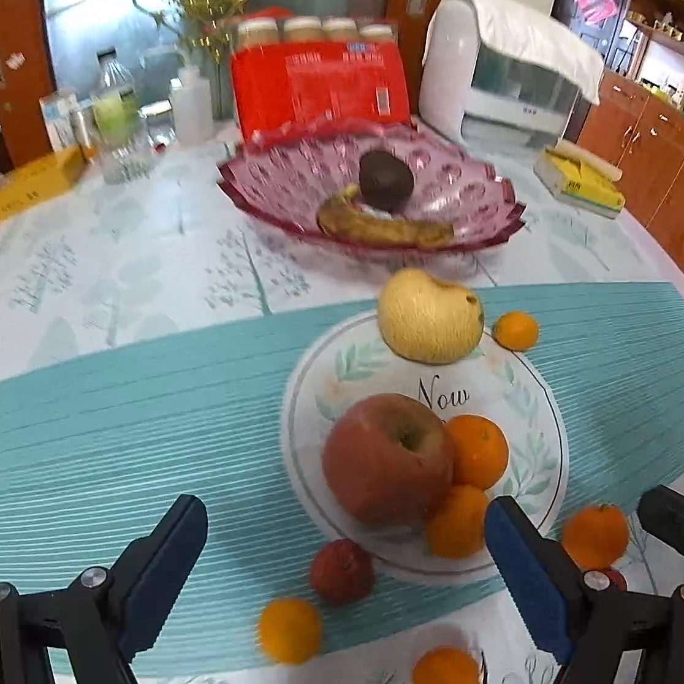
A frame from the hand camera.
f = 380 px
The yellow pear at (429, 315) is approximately 7.2 cm in width.
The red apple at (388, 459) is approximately 6.6 cm in width.
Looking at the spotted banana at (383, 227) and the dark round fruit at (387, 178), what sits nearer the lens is the spotted banana.
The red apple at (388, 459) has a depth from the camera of 16.4 cm.
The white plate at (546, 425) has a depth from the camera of 24.8 cm.
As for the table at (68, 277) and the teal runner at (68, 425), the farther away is the table.
